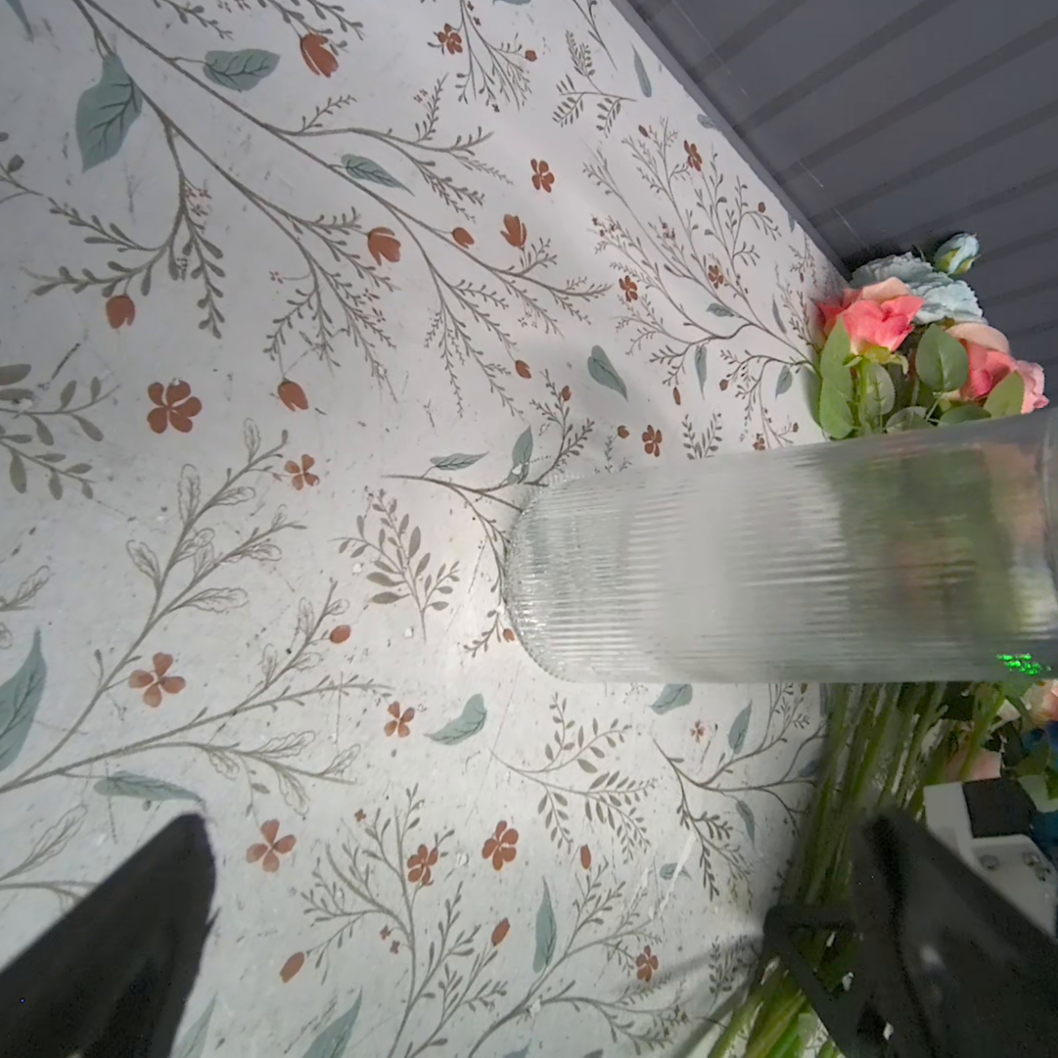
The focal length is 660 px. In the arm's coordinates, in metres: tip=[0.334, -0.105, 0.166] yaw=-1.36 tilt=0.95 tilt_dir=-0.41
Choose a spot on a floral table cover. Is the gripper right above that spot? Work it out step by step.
Floral table cover: pixel (166, 236)
Where the gripper would land: (224, 747)
Error right in the picture ≈ -0.036 m
Error up in the picture ≈ 0.152 m
Picture right, in the arm's axes = (cos(yaw), sin(yaw)) = (cos(-1.36), sin(-1.36)) = (0.209, -0.978)
Picture up, in the arm's axes = (-sin(yaw), cos(yaw)) = (0.978, 0.209)
Move = error right · picture right + error up · picture up = -0.036 · (0.209, -0.978) + 0.152 · (0.978, 0.209) = (0.141, 0.067) m
Target = tip + move = (0.334, -0.105) + (0.141, 0.067) = (0.475, -0.038) m
Length of the move = √(0.141² + 0.067²) = 0.156 m
Lined up (within 0.02 m)? 0.156 ≥ 0.02, so no
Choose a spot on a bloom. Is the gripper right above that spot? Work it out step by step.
Bloom: pixel (154, 680)
Where the gripper would land: (224, 747)
Error right in the picture ≈ -0.022 m
Error up in the picture ≈ 0.019 m
Picture right, in the arm's axes = (cos(yaw), sin(yaw)) = (cos(-1.36), sin(-1.36)) = (0.209, -0.978)
Picture up, in the arm's axes = (-sin(yaw), cos(yaw)) = (0.978, 0.209)
Move = error right · picture right + error up · picture up = -0.022 · (0.209, -0.978) + 0.019 · (0.978, 0.209) = (0.014, 0.025) m
Target = tip + move = (0.334, -0.105) + (0.014, 0.025) = (0.348, -0.080) m
Length of the move = √(0.014² + 0.025²) = 0.029 m
Lined up (within 0.02 m)? 0.029 ≥ 0.02, so no
